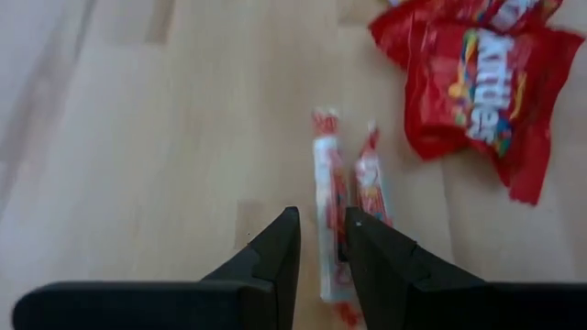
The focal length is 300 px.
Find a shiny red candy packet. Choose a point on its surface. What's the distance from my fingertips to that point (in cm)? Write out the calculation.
Where the fingertips would meet: at (323, 219), depth ≈ 11.0 cm
Shiny red candy packet: at (488, 76), depth ≈ 12.0 cm
Forward = object depth - fingertip depth = 12.0 - 11.0 = 1.0 cm
Right of the fingertips ≈ 6.8 cm
Down from the fingertips ≈ -5.6 cm
Total distance = sqrt(forward^2 + right^2 + down^2) = sqrt(1.0^2 + 6.8^2 + (-5.6)^2) = 8.9 cm
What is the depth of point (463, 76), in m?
0.123
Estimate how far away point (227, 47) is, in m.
0.149
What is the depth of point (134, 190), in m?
0.126
